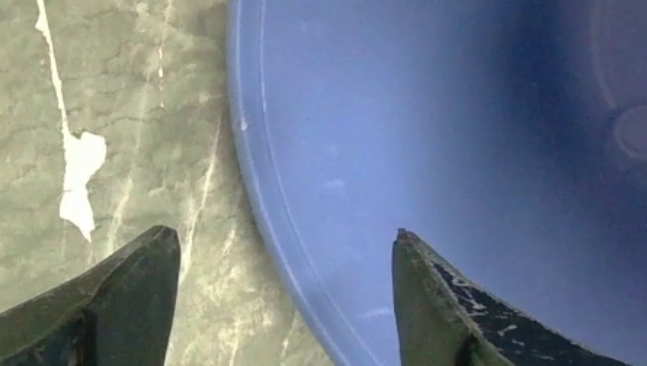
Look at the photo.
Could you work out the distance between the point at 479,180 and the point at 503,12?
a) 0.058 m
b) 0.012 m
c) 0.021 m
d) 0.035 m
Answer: a
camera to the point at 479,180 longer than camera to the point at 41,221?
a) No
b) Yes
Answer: b
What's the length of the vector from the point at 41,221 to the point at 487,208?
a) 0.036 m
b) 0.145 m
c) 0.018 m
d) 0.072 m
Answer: b
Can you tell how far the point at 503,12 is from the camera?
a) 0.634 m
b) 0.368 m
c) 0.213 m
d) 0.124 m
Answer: c
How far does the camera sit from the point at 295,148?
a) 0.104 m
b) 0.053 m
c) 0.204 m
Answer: c
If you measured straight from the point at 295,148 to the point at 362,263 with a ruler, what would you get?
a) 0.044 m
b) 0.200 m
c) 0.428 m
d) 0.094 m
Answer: a
